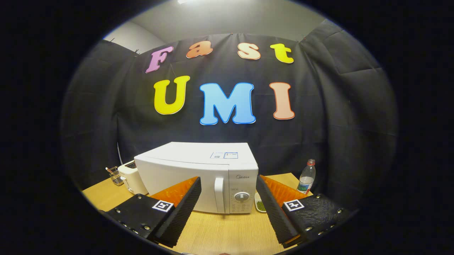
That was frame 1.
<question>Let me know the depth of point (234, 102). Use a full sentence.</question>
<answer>From the viewpoint of this photo, point (234, 102) is 27.6 inches away.</answer>
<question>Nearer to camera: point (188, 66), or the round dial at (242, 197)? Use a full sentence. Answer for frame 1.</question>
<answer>Comparing point (188, 66) with the round dial at (242, 197), the nearer to the camera is the round dial at (242, 197).</answer>
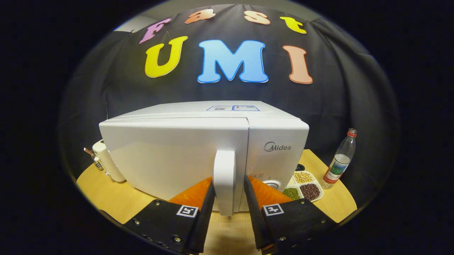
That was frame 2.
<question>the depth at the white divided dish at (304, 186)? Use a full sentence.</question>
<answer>The camera sees the white divided dish at (304, 186) at a depth of 9.2 inches.</answer>
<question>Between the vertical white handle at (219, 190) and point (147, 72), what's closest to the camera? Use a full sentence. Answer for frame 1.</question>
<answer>In the comparison between the vertical white handle at (219, 190) and point (147, 72), the closer to the camera is the vertical white handle at (219, 190).</answer>
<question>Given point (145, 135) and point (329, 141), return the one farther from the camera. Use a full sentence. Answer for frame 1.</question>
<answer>Comparing how far point (145, 135) and point (329, 141) are from the camera, the farther is point (145, 135).</answer>
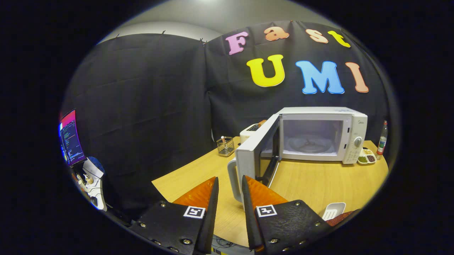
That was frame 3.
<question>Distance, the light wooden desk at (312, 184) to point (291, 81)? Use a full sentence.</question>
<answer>Taking depth into account, the light wooden desk at (312, 184) and point (291, 81) are 30.5 inches apart.</answer>
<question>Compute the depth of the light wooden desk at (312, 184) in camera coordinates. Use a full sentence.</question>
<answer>The light wooden desk at (312, 184) appears at a camera distance of 11.1 inches.</answer>
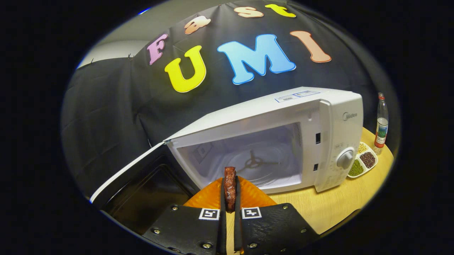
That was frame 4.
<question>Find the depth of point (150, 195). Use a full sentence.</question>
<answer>The distance from the camera to point (150, 195) comes out to 6.2 inches.</answer>
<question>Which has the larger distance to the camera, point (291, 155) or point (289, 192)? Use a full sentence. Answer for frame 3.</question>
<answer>Of the pair point (291, 155) and point (289, 192), the one farther out is point (291, 155).</answer>
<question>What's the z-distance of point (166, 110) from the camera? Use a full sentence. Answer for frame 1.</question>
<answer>The picture puts point (166, 110) at a depth of 28.5 inches.</answer>
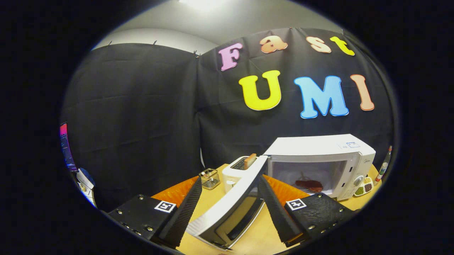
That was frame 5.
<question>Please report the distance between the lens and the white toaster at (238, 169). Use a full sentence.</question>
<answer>Relative to the camera, the white toaster at (238, 169) sits at a depth of 16.7 inches.</answer>
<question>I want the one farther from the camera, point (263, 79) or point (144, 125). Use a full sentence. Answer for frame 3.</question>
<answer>Ranking point (263, 79) and point (144, 125) by depth, the farther comes out as point (263, 79).</answer>
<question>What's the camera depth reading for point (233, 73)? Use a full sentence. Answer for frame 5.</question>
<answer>From the lens, point (233, 73) is about 33.4 inches away.</answer>
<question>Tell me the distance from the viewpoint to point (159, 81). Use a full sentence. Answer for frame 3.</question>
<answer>Point (159, 81) sits 28.3 inches from the camera.</answer>
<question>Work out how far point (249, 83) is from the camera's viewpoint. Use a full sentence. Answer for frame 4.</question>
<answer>In camera coordinates, point (249, 83) has a depth of 21.0 inches.</answer>
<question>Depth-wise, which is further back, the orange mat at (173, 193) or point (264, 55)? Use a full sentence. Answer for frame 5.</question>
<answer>Of the orange mat at (173, 193) and point (264, 55), the one with the larger depth is point (264, 55).</answer>
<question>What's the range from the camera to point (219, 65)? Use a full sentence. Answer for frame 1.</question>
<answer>Seen from the camera, point (219, 65) lies at a depth of 27.5 inches.</answer>
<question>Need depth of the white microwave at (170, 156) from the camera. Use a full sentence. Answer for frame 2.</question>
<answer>The z-distance from the camera to the white microwave at (170, 156) is 5.0 inches.</answer>
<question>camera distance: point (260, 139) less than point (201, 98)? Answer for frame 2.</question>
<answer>Yes.</answer>
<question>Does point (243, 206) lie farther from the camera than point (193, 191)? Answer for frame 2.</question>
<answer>Yes.</answer>
